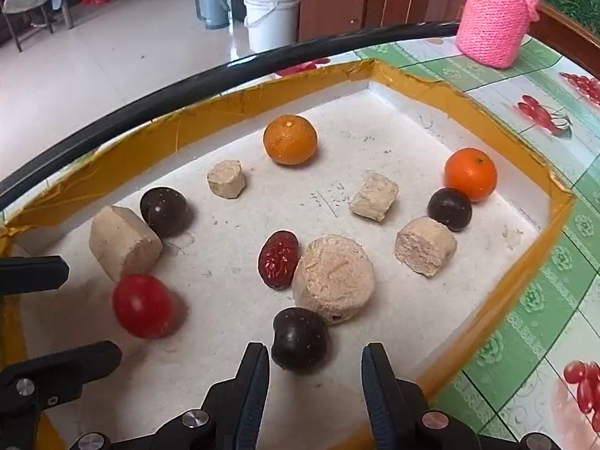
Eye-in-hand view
Q: need width of the dark round fruit located at 301,333
Answer in a sentence.
A: A grasp on the dark round fruit located at 301,333 requires a jaw opening of about 2.3 cm.
Q: distance between the dark round fruit located at 301,333 and the red tomato located at 142,302? Answer in a sentence.
A: The real-world distance between the dark round fruit located at 301,333 and the red tomato located at 142,302 is approximately 7.0 cm.
Q: For the dark round fruit located at 301,333 and the small orange located at 469,168, which is farther from the camera? Answer in a sentence.
A: Of the dark round fruit located at 301,333 and the small orange located at 469,168, the one farther from the camera is the small orange.
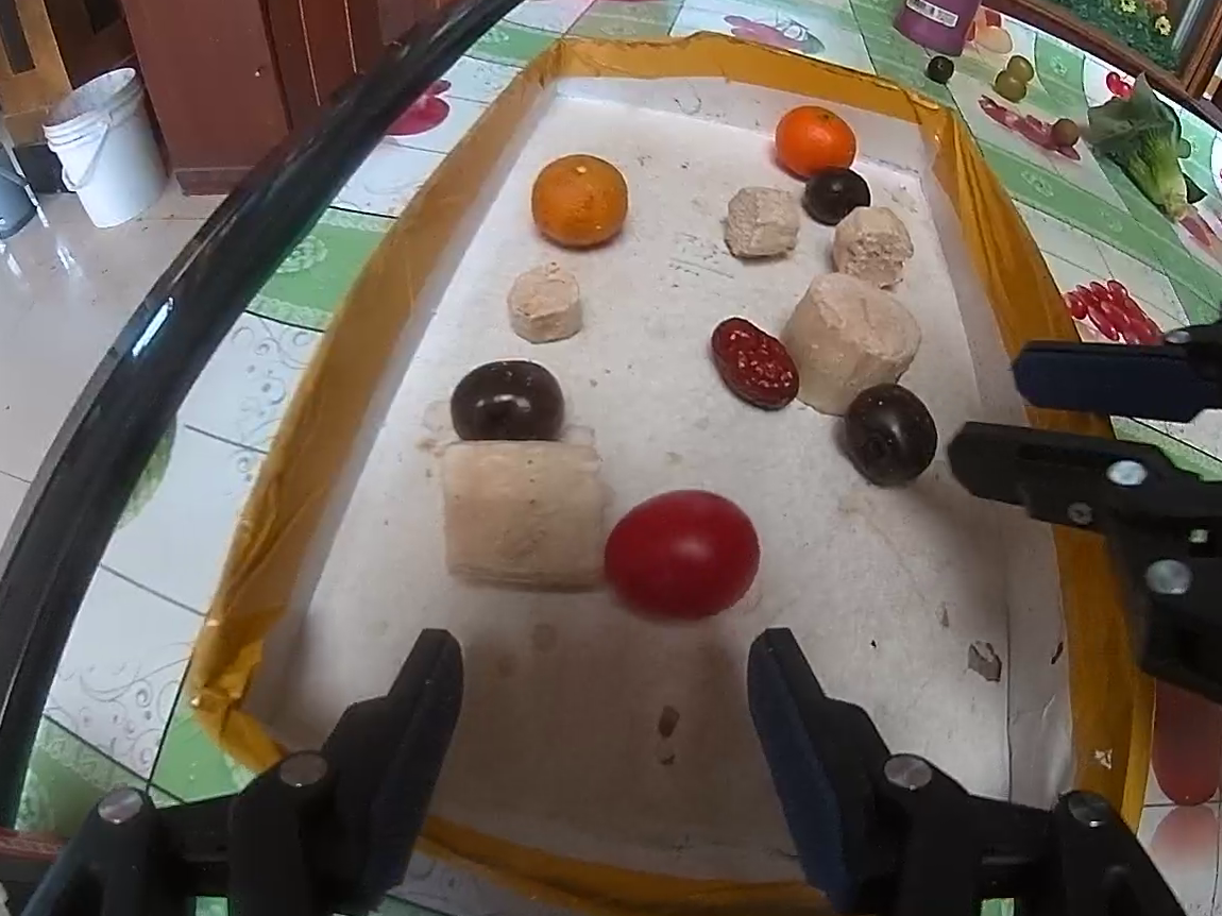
Q: need width of the red fruit located at 685,555
Answer in a sentence.
A: A grasp on the red fruit located at 685,555 requires a jaw opening of about 3.3 cm.
